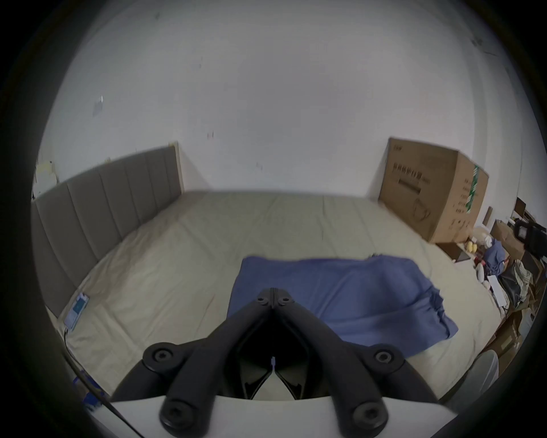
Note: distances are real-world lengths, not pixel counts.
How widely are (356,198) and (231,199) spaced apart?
2.743 ft

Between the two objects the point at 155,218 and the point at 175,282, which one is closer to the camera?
the point at 175,282

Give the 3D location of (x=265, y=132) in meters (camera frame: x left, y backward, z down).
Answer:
(0.050, -0.918, -0.547)

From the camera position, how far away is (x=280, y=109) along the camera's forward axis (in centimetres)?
84.6

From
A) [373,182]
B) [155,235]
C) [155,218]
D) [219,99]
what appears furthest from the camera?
[373,182]

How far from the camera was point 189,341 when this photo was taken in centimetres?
24.4

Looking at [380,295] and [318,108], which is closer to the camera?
[380,295]

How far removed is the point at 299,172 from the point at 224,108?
2.139ft

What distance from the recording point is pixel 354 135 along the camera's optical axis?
0.897 metres

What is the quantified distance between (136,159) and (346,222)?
3.548 ft

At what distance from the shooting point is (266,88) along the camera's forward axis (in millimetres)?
779

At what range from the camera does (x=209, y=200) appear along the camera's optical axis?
91.3 centimetres

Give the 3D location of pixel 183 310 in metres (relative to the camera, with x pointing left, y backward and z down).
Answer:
(0.218, -0.308, 0.219)

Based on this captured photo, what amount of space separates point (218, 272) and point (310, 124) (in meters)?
0.956

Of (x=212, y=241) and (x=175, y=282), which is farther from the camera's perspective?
(x=212, y=241)

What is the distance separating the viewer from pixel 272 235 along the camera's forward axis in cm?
61.2

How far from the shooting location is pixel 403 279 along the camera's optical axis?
38.2 cm

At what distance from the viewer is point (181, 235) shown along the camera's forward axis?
58.1cm

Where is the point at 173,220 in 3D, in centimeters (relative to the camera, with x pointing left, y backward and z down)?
(48.6, -68.6, 0.5)

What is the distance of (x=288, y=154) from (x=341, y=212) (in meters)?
0.494

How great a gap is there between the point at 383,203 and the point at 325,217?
61.0 cm

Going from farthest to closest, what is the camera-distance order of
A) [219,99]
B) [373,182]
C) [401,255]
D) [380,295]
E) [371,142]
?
[373,182], [371,142], [219,99], [401,255], [380,295]

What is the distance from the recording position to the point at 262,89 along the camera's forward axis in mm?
783
